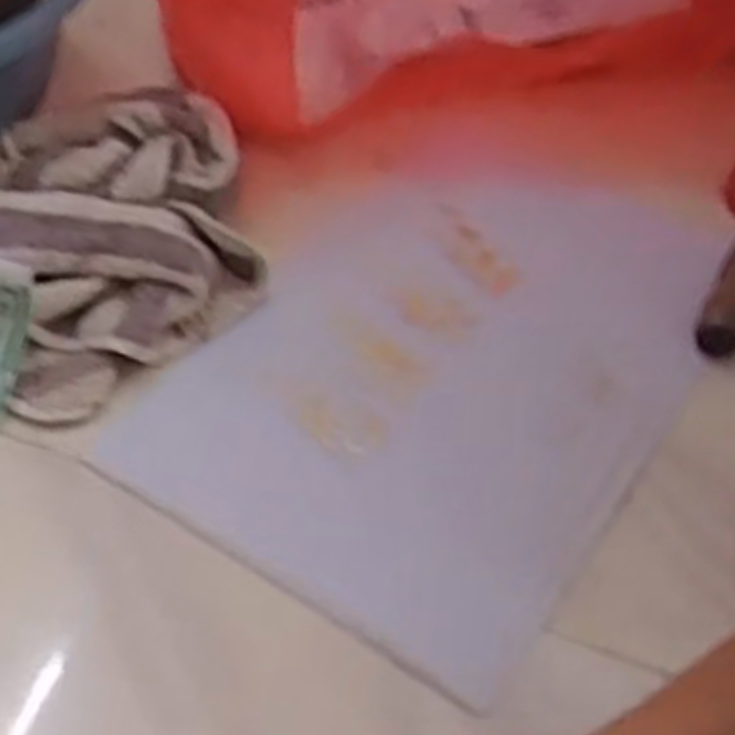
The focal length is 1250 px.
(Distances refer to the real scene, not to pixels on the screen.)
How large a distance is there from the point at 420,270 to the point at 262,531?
207 millimetres

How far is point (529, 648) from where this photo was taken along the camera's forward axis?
54.3 cm

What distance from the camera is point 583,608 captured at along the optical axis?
55.9 centimetres

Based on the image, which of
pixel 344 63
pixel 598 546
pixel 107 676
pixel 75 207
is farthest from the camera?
pixel 344 63

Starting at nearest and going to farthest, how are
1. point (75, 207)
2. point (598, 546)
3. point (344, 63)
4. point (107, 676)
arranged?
1. point (107, 676)
2. point (598, 546)
3. point (75, 207)
4. point (344, 63)

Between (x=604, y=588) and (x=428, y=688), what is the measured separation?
0.095 m

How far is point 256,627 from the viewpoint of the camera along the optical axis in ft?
1.760

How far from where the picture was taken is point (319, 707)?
515 mm

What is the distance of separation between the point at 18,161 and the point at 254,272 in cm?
15.5

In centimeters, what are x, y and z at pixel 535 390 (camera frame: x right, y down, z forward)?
(8.2, 1.0, 64.2)

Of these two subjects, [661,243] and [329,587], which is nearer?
[329,587]

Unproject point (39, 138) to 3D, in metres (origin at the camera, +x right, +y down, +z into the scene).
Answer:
(-0.188, -0.131, 0.696)

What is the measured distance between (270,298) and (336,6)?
209mm

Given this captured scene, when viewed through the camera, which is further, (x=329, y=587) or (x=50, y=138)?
(x=50, y=138)

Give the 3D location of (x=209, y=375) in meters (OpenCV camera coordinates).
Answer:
(-0.079, 0.004, 0.624)

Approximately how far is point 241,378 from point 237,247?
0.264 feet

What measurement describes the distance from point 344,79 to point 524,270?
156mm

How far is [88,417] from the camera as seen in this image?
605 mm

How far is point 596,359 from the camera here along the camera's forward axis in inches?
26.05

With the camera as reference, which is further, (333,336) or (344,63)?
(344,63)

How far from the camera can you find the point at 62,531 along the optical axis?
0.548m

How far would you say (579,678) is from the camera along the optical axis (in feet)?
1.763

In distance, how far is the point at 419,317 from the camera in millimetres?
682
